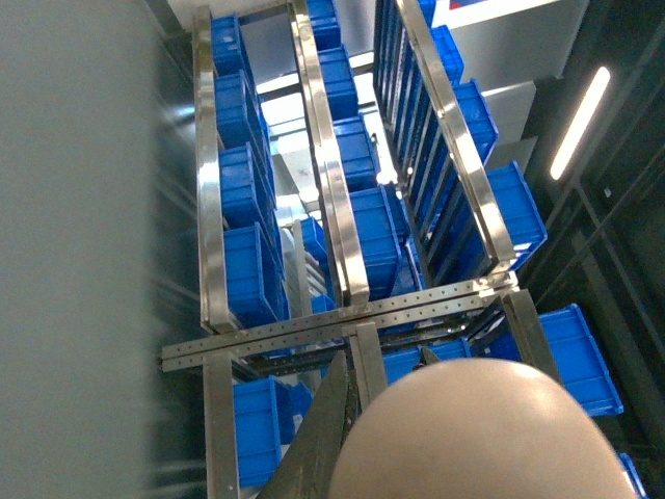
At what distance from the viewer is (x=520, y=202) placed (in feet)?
5.25

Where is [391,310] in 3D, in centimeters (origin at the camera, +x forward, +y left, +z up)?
(162.5, -19.2, -20.3)

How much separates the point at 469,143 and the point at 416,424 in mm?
1743

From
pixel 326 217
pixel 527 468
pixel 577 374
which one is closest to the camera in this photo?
pixel 527 468

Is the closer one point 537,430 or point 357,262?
point 537,430

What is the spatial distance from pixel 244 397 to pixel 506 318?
3.189ft

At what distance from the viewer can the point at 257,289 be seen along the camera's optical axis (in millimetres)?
1653

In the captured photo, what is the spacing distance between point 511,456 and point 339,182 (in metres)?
1.72

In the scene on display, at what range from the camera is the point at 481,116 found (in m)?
1.82

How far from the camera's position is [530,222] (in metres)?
1.55

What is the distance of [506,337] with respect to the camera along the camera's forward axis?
153.4 centimetres

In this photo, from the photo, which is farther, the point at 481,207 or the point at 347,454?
the point at 481,207

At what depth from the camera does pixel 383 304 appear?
163.8 centimetres

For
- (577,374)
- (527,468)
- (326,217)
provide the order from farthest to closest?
(326,217) > (577,374) > (527,468)

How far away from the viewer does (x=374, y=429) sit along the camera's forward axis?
0.07 m

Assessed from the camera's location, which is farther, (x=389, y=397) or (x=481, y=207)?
(x=481, y=207)

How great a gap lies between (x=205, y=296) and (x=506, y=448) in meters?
1.68

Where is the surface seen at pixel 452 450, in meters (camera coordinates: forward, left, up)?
(0.065, -0.017, -0.030)

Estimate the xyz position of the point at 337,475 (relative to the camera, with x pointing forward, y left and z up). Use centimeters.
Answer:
(7.2, 0.1, -3.8)

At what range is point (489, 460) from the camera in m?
0.06

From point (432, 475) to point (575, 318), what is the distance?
5.218 feet

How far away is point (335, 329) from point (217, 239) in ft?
2.02

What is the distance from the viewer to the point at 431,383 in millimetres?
76
